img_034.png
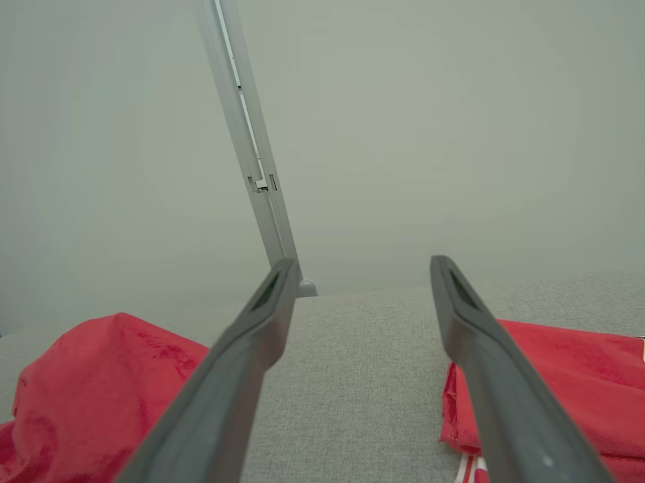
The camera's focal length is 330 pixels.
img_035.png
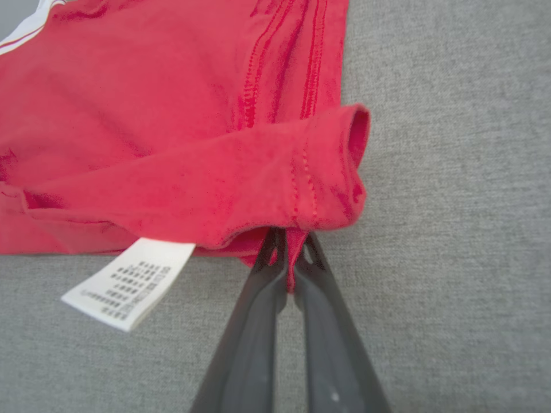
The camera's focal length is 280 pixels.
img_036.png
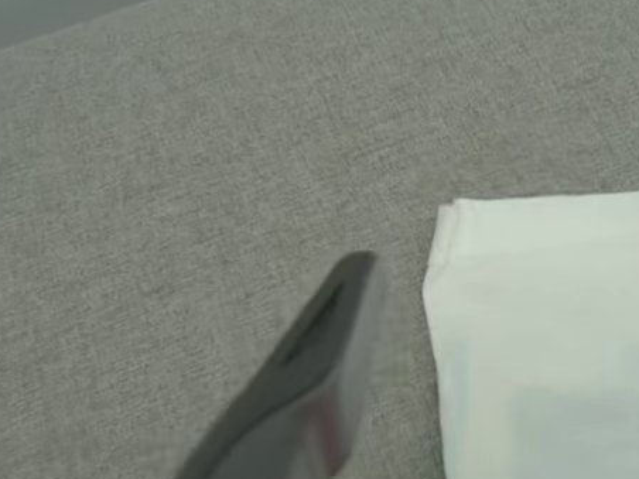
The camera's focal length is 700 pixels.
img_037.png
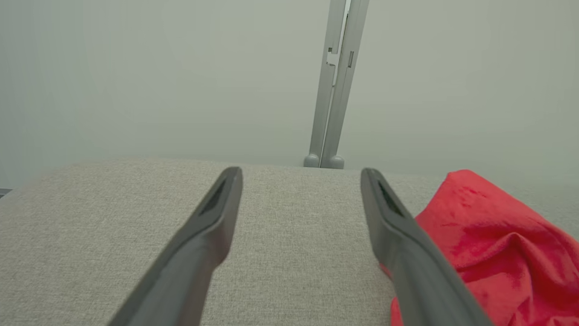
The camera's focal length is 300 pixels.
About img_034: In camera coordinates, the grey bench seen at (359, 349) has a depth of 35.2 cm.
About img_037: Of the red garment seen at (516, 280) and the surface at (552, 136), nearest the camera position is the red garment seen at (516, 280).
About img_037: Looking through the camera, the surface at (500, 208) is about 20.5 cm away.
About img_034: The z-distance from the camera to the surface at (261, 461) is 25.9 cm.
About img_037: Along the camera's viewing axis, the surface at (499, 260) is 19.3 cm out.
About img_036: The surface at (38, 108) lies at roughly 25.7 cm from the camera.
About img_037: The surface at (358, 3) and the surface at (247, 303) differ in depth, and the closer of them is the surface at (247, 303).
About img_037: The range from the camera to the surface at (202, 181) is 39.1 cm.
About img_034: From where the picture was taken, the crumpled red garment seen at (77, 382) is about 25.2 cm away.
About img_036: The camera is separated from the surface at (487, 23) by 23.1 cm.
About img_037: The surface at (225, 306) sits 23.3 cm from the camera.
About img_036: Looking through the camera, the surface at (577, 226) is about 18.8 cm away.
